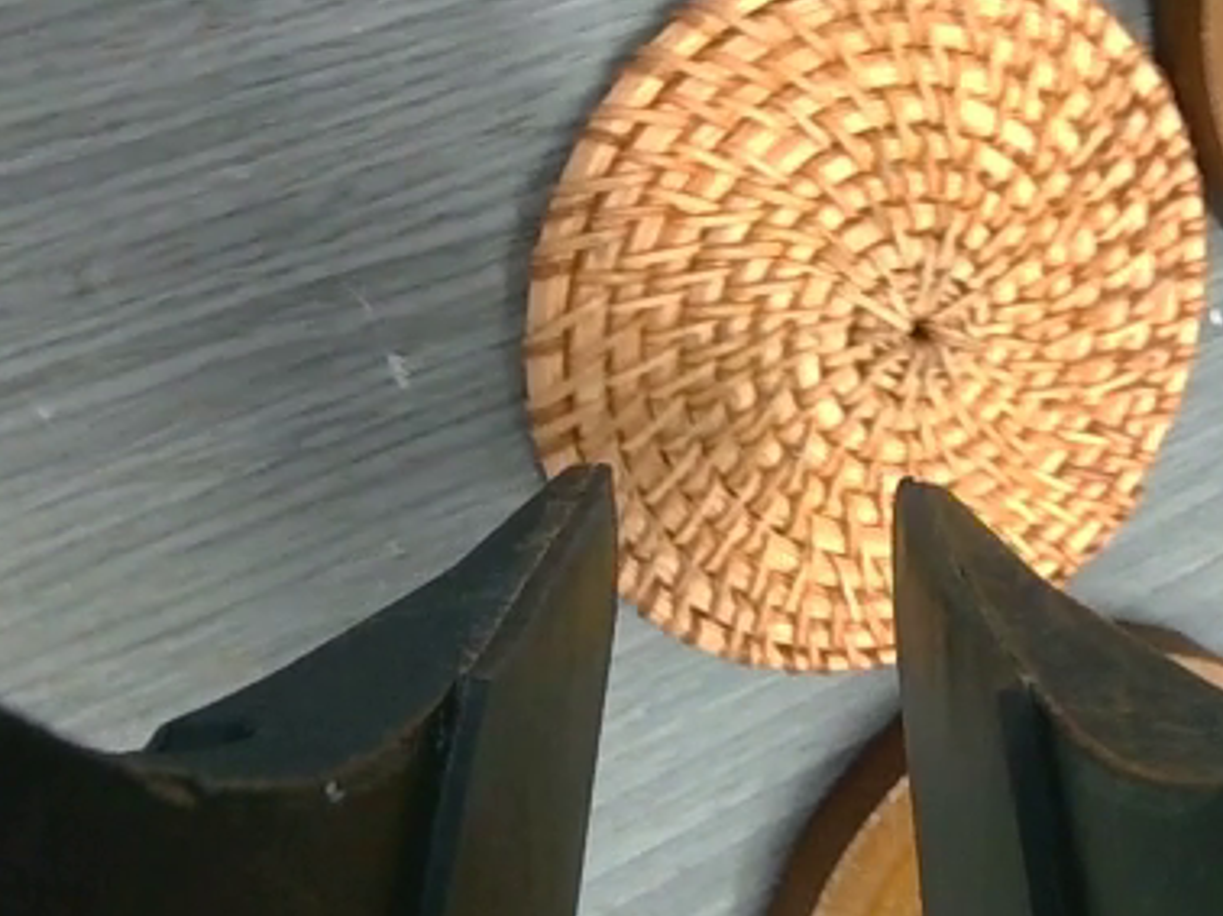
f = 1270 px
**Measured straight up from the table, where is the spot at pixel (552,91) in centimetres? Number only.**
0.0

